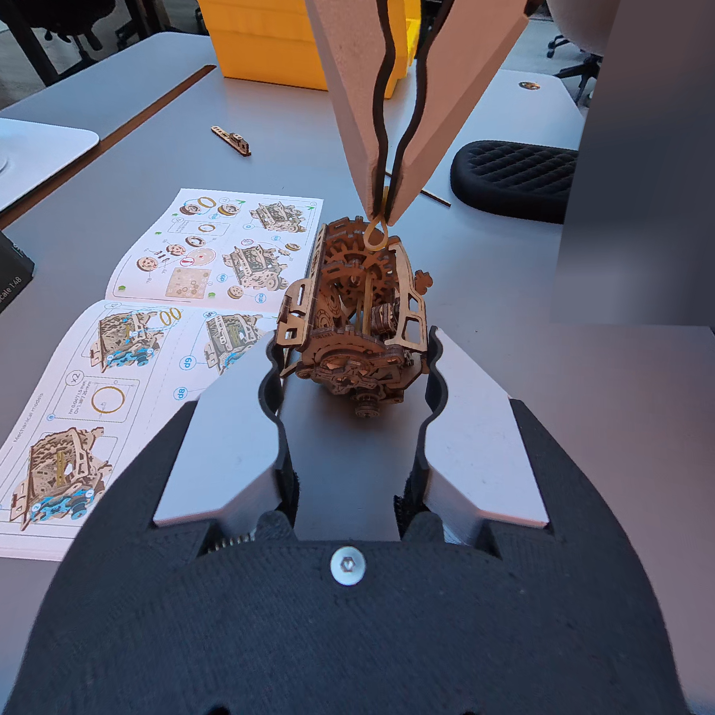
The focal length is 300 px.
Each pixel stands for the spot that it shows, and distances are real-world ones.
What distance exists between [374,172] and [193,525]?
0.12 m

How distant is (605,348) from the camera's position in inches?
8.49

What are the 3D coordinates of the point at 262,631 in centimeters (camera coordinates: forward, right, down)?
(4.3, -1.4, 3.9)

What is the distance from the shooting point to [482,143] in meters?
0.34

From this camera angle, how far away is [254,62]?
1.450 ft

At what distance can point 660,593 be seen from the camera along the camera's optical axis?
0.459ft

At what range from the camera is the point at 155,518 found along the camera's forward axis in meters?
0.06

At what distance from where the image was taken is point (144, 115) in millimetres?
384

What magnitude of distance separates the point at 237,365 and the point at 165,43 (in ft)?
2.58

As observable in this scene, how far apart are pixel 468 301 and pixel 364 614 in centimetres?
22.4

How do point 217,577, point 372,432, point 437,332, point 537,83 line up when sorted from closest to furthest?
point 217,577, point 437,332, point 372,432, point 537,83

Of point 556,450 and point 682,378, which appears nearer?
point 556,450

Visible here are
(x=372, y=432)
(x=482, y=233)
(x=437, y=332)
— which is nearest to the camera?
(x=437, y=332)

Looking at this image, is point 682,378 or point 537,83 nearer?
point 682,378

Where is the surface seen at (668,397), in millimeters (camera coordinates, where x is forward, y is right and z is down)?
(196, 203, 26)

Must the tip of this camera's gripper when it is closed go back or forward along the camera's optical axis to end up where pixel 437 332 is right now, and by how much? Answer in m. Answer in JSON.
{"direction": "back", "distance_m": 0.028}

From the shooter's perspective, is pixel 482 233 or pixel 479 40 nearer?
pixel 479 40

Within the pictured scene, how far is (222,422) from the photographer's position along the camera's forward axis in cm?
8.3

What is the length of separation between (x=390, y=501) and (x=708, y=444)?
197 millimetres

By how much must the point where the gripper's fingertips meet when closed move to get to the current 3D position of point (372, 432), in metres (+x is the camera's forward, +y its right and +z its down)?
(0.022, 0.009, 0.058)

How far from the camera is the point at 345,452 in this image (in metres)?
0.17

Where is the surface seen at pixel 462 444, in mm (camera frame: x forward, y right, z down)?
(76, 27, 22)

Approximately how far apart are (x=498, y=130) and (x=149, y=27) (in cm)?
334.7

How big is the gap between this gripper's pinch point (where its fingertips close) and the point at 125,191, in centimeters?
30.3

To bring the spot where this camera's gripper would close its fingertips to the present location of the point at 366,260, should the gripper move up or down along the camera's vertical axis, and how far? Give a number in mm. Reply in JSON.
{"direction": "up", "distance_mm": 37}

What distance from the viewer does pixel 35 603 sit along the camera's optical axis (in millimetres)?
128

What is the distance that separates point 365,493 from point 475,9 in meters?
0.18
